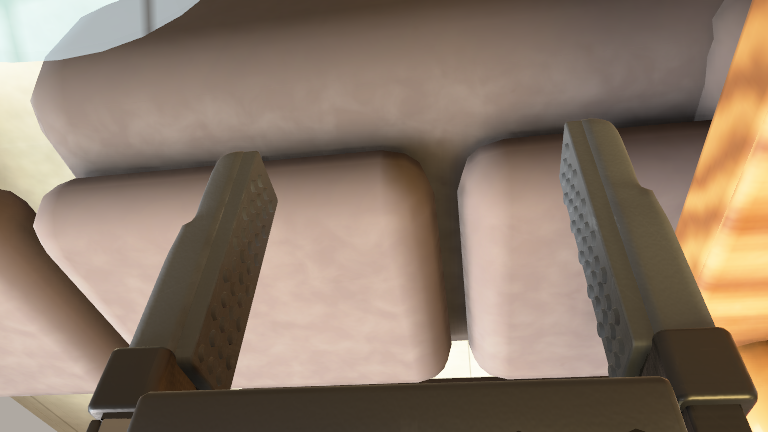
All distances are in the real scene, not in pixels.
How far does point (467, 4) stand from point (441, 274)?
0.381 m

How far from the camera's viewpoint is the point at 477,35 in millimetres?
664

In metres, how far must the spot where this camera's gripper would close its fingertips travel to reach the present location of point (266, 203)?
0.035

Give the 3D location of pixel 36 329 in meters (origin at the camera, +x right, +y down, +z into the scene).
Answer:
(-0.561, 0.183, 0.889)

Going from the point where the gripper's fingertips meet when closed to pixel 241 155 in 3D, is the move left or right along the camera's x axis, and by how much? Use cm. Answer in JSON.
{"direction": "left", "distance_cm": 3.9}

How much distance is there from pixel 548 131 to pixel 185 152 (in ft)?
1.614

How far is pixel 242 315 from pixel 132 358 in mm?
27

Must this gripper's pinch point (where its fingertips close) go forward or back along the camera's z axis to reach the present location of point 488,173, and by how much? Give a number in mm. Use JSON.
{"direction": "forward", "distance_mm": 535}

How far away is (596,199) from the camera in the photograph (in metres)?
0.101

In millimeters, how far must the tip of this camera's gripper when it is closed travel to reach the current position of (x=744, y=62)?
273

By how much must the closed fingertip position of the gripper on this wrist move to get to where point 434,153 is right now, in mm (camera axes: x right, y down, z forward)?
(63, -73, 619)

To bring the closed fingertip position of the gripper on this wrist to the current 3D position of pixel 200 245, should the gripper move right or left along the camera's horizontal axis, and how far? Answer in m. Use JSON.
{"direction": "left", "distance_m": 0.042}

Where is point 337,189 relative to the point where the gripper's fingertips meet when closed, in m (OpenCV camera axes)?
(-0.064, -0.020, 0.551)

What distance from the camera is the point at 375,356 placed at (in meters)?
0.906

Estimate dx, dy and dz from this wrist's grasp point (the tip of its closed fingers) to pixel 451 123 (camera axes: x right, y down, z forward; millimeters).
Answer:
(81, -107, 582)

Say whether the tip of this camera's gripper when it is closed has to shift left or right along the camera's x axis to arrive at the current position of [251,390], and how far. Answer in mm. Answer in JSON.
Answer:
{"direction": "left", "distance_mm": 24}

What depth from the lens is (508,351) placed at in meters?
0.879

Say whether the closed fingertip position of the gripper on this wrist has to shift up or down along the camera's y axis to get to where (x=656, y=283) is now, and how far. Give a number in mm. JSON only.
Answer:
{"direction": "down", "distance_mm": 23}

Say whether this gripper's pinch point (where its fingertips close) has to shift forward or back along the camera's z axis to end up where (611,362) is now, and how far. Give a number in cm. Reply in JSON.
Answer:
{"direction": "back", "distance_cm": 3.6}

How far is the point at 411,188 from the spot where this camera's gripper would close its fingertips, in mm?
553
